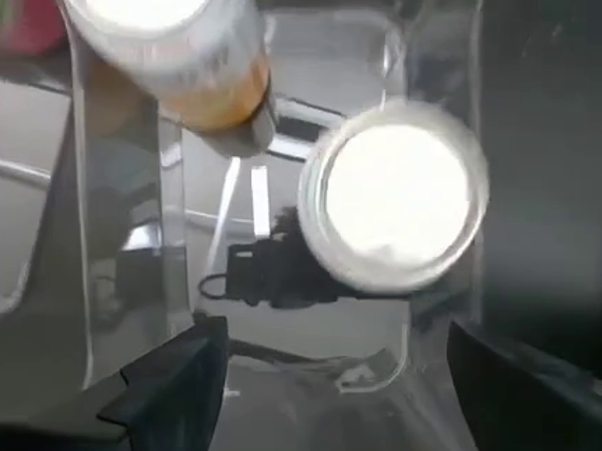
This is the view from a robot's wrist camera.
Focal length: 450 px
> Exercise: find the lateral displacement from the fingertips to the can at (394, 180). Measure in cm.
2.1 cm right
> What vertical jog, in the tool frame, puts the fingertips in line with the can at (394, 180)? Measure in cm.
2.6 cm up
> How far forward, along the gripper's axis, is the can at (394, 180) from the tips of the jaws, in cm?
5.1 cm
